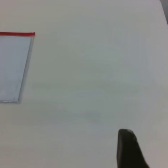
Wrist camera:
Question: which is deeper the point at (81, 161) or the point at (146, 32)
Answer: point at (146, 32)

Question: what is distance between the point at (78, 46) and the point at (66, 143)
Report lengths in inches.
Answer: 11.1

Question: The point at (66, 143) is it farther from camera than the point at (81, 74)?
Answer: No.

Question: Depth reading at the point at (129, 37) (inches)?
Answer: 25.1

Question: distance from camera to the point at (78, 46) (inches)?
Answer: 24.2

